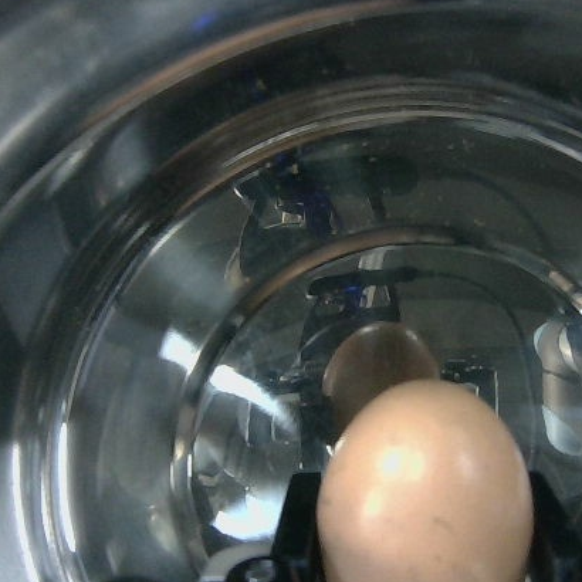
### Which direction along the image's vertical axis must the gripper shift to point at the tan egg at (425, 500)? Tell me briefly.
Direction: up.

